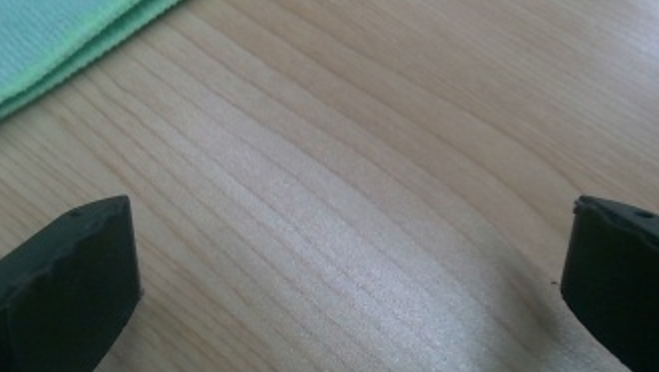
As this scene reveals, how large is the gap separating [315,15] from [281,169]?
0.191 feet

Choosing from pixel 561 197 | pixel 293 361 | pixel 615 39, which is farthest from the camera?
pixel 615 39

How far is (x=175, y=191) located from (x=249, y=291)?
3.4cm

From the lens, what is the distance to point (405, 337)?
0.329 feet

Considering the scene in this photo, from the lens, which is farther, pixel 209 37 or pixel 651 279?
pixel 209 37

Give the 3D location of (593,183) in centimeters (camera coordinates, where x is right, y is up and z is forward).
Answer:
(7.1, 0.1, 12.0)

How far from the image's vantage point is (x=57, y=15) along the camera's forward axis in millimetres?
128

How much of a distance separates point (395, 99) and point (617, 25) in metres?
0.08

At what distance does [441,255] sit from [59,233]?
83mm

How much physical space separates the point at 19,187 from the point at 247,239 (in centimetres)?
6.3

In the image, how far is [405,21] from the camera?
14.3cm

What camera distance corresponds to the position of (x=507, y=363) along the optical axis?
0.10m

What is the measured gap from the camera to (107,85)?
127 mm

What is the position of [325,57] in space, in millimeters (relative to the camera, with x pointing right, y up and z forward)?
(-1, 40, 135)

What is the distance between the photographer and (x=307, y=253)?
0.353 ft

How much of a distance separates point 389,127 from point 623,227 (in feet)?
0.21

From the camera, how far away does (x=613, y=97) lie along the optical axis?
133 millimetres

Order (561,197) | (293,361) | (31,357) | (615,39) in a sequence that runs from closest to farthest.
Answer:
1. (31,357)
2. (293,361)
3. (561,197)
4. (615,39)

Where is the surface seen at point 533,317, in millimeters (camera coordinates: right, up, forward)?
(48, -31, 104)

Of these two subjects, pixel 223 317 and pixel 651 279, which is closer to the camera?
pixel 651 279

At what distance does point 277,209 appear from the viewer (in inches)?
4.42

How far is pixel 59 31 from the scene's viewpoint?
0.412 ft
